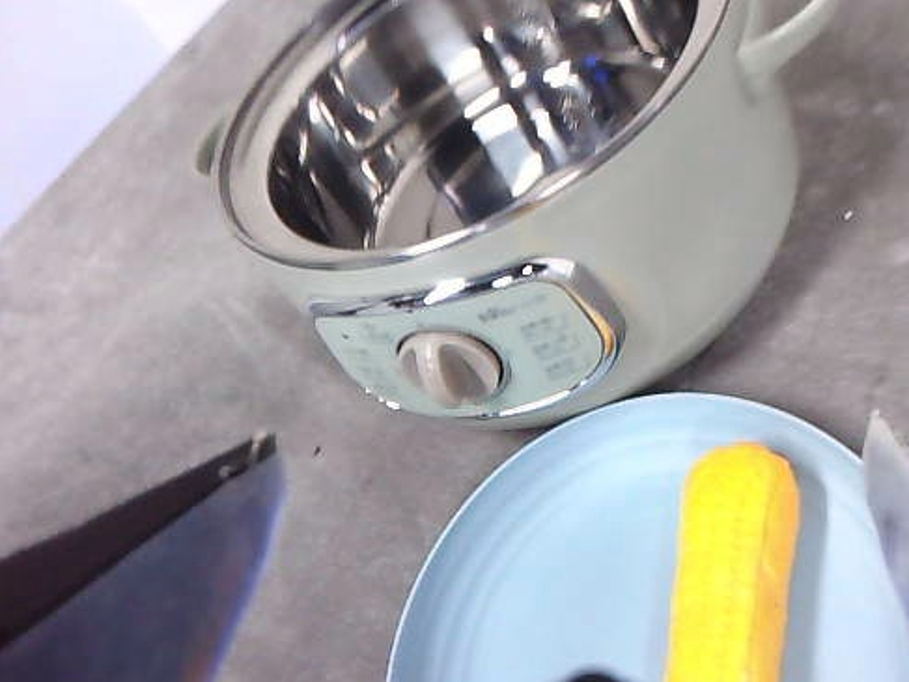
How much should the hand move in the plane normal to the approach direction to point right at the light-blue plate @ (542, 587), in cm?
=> 1.5 cm left; 15.8 cm down
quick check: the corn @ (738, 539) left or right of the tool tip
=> right
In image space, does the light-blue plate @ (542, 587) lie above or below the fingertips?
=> below
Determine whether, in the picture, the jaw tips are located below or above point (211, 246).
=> below
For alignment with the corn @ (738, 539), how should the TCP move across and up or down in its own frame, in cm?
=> 5.3 cm right; 10.5 cm down
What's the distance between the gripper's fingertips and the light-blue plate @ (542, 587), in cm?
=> 22.2 cm
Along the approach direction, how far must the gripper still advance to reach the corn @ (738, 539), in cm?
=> 11.7 cm
